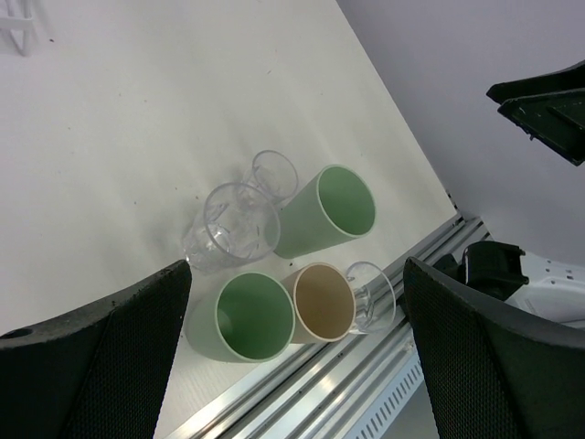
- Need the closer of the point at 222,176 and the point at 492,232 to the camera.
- the point at 222,176
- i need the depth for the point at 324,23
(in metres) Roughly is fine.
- 0.76 m
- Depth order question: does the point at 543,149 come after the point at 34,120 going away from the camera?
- yes
